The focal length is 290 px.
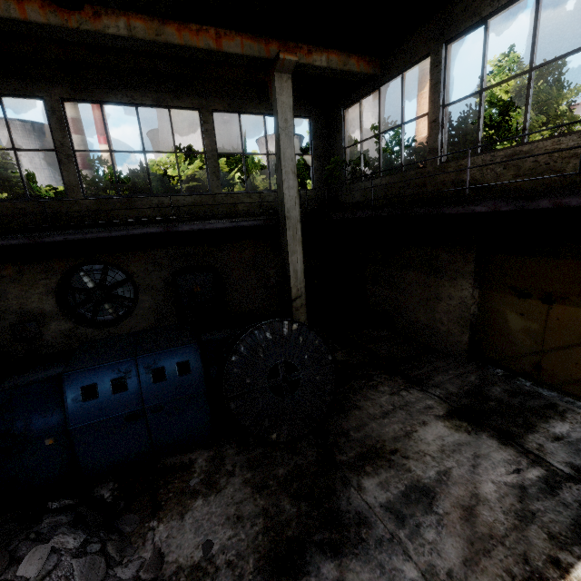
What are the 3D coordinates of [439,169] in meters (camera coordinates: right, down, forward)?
(3.78, -3.07, 7.35)

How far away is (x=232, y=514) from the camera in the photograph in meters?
4.06

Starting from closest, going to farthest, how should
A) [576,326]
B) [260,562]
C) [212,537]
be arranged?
[260,562]
[212,537]
[576,326]

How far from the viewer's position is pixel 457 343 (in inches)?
303

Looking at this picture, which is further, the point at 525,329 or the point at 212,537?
the point at 525,329

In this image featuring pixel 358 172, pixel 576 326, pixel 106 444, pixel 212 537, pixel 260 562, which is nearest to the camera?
pixel 260 562

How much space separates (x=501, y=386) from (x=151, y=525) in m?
7.11

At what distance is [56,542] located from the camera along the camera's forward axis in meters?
3.45

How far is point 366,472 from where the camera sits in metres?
4.55

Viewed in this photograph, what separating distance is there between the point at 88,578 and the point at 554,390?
842 cm

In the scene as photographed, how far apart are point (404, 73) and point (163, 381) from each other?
9652 millimetres

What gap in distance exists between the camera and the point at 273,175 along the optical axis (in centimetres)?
1585

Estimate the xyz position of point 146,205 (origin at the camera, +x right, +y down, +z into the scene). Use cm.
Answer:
(-460, -271, 928)

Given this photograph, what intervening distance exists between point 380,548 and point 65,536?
3817 millimetres

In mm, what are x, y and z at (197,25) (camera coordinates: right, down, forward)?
(-2061, -5861, 6434)

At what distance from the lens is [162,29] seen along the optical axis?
6184 millimetres

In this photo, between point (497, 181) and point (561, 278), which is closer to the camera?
point (561, 278)

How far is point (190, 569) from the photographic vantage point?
3.44 meters

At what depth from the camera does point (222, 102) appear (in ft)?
31.6

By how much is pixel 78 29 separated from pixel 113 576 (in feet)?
29.4

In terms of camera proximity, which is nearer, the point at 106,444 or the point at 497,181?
the point at 106,444

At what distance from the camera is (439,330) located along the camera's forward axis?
8.16m

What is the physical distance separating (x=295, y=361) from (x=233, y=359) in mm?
1101
